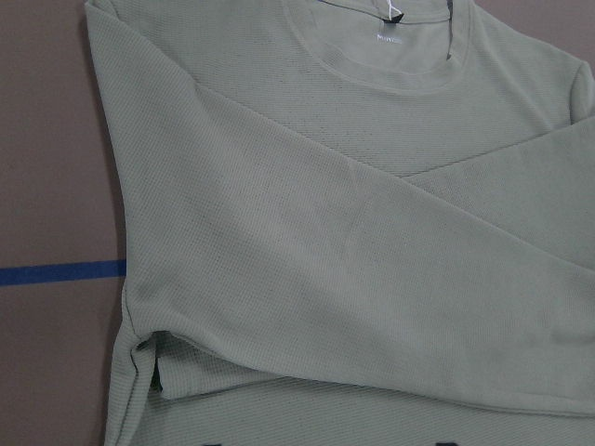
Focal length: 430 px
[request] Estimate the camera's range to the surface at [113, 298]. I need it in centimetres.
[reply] 25.5
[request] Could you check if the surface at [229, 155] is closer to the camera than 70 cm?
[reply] yes
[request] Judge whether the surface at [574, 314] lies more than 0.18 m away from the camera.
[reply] yes
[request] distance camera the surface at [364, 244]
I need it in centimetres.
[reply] 32.2
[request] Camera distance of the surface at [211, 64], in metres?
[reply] 0.319
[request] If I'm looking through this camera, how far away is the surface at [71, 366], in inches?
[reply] 9.4
